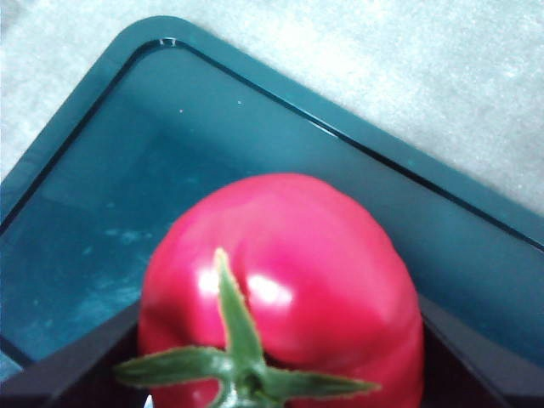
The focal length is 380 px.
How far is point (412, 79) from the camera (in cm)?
16.2
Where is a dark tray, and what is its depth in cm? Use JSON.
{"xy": [174, 116], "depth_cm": 16.2}
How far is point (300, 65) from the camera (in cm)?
16.7
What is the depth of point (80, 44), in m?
0.176
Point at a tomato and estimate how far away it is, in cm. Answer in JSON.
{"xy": [321, 275], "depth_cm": 7.7}
